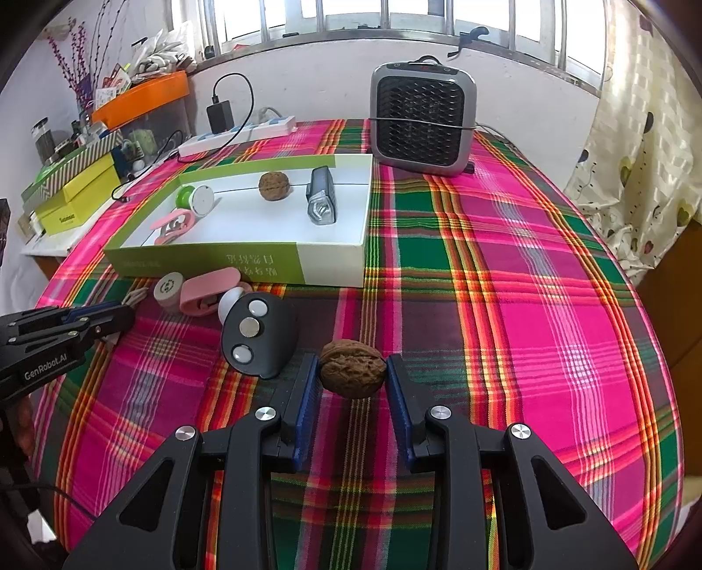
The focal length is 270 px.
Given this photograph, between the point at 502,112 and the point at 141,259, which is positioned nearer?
the point at 141,259

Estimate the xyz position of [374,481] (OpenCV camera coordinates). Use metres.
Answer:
(0.011, 0.082, 0.098)

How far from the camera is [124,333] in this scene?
0.506 feet

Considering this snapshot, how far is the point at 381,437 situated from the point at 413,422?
5.2cm

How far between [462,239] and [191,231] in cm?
24.9

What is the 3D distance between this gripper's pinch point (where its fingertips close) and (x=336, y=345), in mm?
24

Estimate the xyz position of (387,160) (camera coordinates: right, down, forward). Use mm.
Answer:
(44, -154, 283)

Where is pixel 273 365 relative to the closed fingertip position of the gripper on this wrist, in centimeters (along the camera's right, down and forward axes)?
(-4.0, -0.1, 0.1)

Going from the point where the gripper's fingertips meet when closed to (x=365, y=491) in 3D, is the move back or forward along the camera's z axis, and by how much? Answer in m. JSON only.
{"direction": "back", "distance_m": 0.034}

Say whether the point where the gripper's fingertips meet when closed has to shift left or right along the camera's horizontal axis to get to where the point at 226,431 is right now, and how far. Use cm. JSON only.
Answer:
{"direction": "left", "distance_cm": 4.0}

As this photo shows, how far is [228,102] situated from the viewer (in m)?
0.406

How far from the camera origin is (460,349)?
0.140m

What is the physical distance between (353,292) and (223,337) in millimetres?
83

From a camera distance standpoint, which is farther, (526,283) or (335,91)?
(335,91)

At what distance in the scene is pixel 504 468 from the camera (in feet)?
0.185

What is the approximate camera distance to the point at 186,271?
0.571 ft

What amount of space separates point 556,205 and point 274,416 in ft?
1.189

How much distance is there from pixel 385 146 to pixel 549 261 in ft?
0.682

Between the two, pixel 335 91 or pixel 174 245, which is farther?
pixel 335 91

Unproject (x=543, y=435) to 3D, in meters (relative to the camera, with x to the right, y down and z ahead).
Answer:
(0.102, 0.074, 0.100)

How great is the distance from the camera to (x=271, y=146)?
381 mm

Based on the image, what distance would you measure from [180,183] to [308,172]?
168mm

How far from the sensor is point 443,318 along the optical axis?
15.5cm

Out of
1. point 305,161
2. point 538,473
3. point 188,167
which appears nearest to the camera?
point 538,473

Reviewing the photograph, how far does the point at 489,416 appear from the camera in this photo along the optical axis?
11.3 centimetres

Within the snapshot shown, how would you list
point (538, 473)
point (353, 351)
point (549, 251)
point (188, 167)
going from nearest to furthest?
1. point (538, 473)
2. point (353, 351)
3. point (549, 251)
4. point (188, 167)

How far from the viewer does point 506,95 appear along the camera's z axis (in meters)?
0.392
